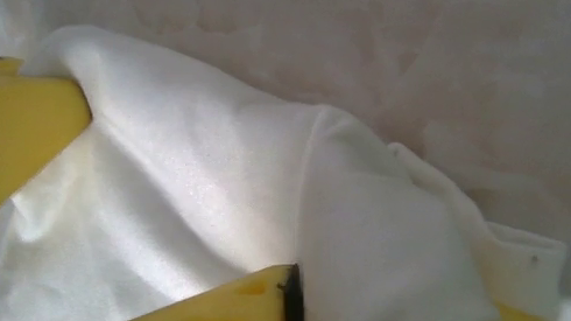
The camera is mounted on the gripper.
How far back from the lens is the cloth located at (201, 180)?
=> Roughly 129 mm.
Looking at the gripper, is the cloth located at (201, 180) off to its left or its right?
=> Left.
